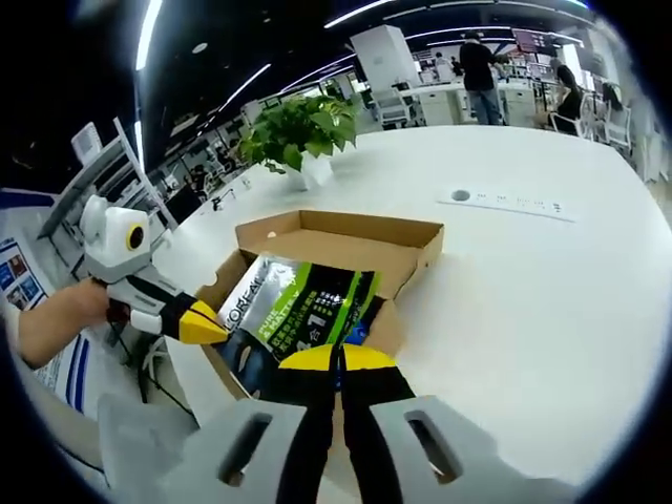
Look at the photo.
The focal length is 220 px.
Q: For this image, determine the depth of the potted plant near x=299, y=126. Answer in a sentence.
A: Relative to the camera, the potted plant near x=299, y=126 sits at a depth of 20.8 in.
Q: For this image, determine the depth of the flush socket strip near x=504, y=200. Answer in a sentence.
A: Relative to the camera, the flush socket strip near x=504, y=200 sits at a depth of 12.8 in.
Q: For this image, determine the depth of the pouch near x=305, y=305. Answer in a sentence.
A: Relative to the camera, the pouch near x=305, y=305 sits at a depth of 6.4 in.
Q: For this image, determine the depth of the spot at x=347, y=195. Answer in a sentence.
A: Relative to the camera, the spot at x=347, y=195 sits at a depth of 22.0 in.
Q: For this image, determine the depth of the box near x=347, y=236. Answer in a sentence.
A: Relative to the camera, the box near x=347, y=236 sits at a depth of 15.2 in.
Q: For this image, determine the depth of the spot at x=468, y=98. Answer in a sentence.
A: Relative to the camera, the spot at x=468, y=98 sits at a depth of 71.5 in.
